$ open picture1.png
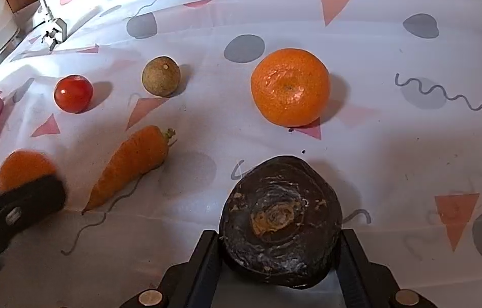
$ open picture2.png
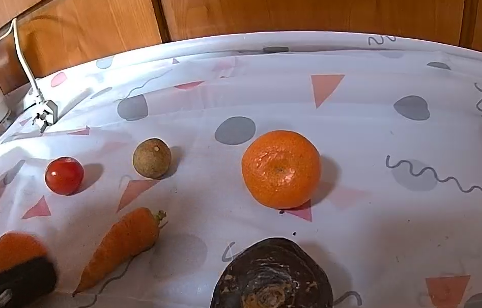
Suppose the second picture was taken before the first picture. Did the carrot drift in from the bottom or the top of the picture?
The bottom.
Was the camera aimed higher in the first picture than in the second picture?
No.
